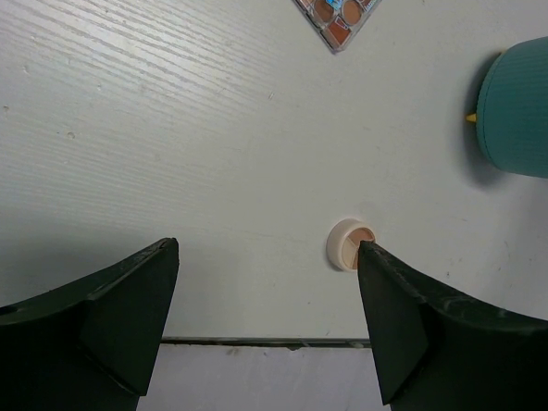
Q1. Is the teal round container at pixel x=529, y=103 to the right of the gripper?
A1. yes

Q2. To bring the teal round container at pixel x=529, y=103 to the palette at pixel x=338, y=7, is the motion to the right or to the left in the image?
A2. left

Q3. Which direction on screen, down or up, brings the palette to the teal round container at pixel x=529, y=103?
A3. down

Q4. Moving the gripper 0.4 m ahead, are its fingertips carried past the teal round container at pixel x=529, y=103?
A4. yes

